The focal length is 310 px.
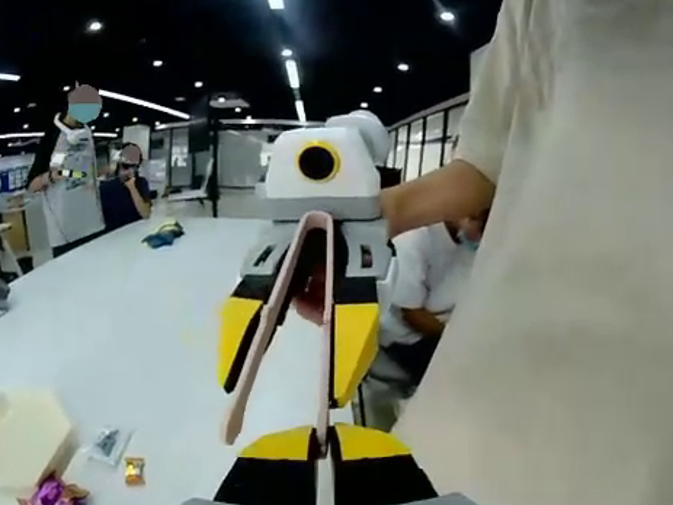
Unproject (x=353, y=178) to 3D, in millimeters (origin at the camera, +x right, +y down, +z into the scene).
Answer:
(11, -47, 191)

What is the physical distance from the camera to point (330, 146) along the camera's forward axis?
0.598ft

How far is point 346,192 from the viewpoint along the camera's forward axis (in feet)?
0.639

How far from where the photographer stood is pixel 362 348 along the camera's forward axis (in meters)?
0.119

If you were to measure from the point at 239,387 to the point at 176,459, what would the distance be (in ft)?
1.027

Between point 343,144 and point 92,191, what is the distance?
5.174 feet

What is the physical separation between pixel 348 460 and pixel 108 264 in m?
1.171

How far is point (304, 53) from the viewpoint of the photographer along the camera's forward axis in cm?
369.5

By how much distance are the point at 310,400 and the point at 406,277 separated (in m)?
0.628

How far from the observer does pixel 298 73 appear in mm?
4420

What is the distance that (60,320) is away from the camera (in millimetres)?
510

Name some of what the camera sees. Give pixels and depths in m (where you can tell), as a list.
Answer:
- white table [118, 329]: 0.539 m
- small clear packet [108, 443]
- beige container [18, 438]

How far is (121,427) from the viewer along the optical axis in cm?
30.6

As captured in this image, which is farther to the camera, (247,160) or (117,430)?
(247,160)

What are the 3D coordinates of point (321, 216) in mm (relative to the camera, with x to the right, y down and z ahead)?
(-9, -23, 194)

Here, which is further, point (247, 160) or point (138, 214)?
point (247, 160)

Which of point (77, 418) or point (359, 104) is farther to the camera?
point (359, 104)

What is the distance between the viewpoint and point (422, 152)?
503.5 centimetres
